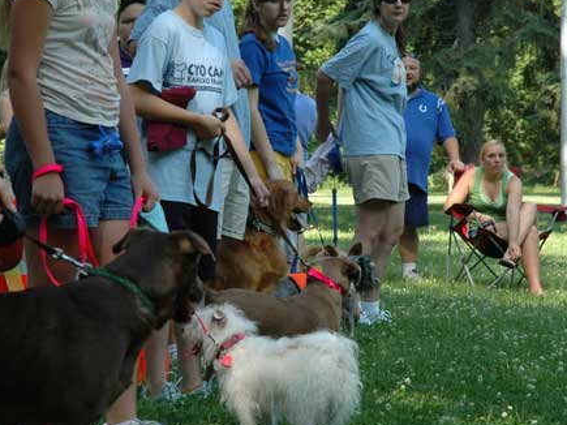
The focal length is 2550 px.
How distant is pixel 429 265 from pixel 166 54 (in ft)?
71.4

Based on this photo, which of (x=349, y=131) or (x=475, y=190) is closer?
(x=349, y=131)

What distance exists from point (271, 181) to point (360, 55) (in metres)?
4.92

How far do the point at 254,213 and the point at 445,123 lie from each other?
582 inches

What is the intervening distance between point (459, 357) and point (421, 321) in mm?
3782

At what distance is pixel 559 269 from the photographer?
3341 cm

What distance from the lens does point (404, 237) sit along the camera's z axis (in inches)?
1133

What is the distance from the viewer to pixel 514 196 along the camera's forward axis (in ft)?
89.6

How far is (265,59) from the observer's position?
628 inches

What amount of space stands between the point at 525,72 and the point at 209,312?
64.9 meters

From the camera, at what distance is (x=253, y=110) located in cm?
1502

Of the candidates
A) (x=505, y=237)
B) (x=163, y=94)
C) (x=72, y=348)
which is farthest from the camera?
(x=505, y=237)

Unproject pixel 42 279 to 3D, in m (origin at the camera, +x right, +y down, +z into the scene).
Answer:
(-0.97, 0.27, 10.31)

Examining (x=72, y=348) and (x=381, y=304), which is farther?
(x=381, y=304)

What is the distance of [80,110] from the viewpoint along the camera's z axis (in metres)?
9.89

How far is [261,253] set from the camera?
1564cm

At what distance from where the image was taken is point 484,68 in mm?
67689

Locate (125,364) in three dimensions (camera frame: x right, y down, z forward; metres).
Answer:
(-0.53, 0.51, 8.53)

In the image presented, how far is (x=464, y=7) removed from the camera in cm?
7085

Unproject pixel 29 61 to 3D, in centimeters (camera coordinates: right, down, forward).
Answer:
(-93, -55, 936)

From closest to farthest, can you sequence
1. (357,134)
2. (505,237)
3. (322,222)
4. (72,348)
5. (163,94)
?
(72,348), (163,94), (357,134), (505,237), (322,222)

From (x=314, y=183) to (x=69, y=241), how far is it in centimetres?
1023

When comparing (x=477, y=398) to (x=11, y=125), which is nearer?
(x=11, y=125)
